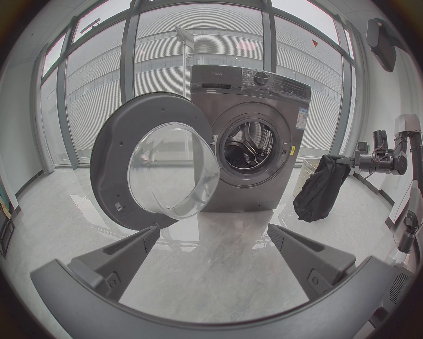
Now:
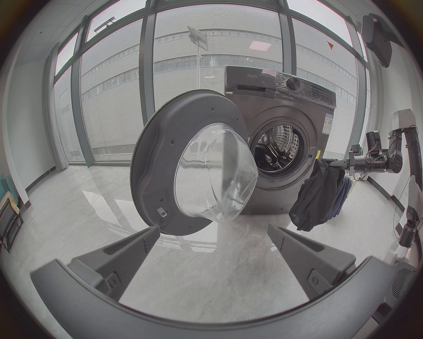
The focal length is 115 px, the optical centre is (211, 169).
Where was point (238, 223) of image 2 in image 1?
[215, 220]
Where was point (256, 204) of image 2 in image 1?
[233, 201]
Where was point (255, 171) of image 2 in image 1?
[217, 168]
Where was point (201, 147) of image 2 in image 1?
[150, 147]
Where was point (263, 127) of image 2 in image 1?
[231, 124]
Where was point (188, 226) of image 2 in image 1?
[151, 222]
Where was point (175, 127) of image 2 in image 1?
[123, 130]
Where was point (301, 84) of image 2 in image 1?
[269, 79]
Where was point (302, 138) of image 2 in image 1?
[274, 134]
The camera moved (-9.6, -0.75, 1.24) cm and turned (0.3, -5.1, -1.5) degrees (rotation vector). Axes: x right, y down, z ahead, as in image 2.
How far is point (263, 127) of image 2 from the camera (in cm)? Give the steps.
Match in image 1: (231, 124)
Lens distortion: too large to triangulate
Estimated depth ≈ 46.9 cm
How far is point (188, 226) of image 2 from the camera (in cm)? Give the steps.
Match in image 1: (151, 222)
Lens distortion: too large to triangulate
Estimated depth ≈ 32.4 cm
